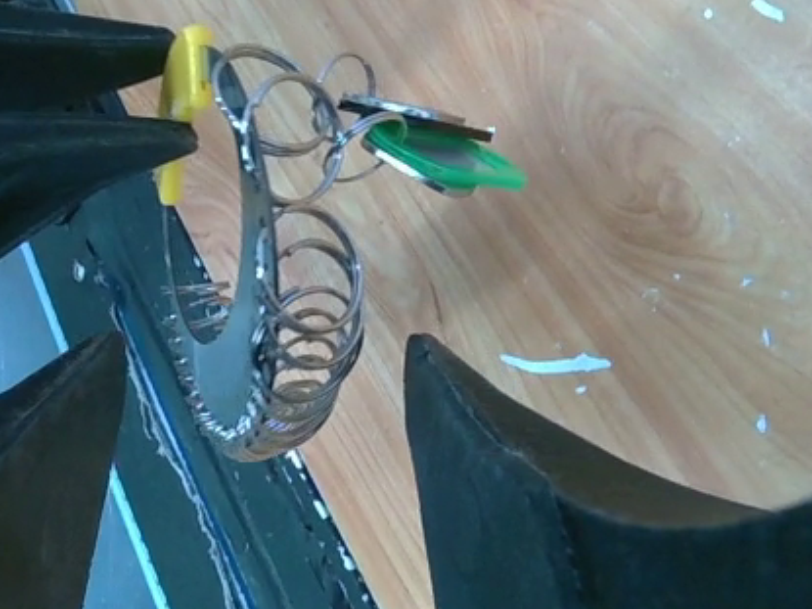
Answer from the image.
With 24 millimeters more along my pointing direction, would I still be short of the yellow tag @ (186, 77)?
Yes
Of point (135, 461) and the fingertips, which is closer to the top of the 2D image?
The fingertips
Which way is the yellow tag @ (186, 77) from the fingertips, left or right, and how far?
Left by 16 millimeters
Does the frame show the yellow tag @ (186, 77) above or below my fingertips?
Above
